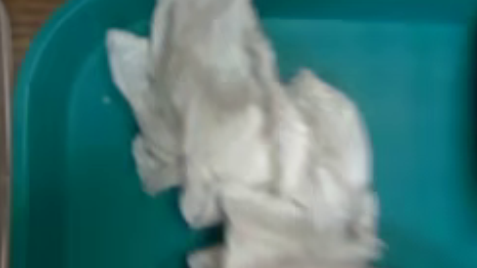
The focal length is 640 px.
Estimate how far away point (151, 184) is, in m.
0.22
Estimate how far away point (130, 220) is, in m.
0.23
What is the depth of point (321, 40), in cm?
23.8
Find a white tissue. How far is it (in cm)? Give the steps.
Pixel: (251, 139)
Edge pixels: (138, 173), (312, 74)
Apparent span = √((312 − 138)² + (173 − 74)²) = 200 px
Physical span ≈ 7.0 cm
Distance from the camera = focal length × physical span / apparent span = 640 × 7.0 / 200 = 22.4 cm
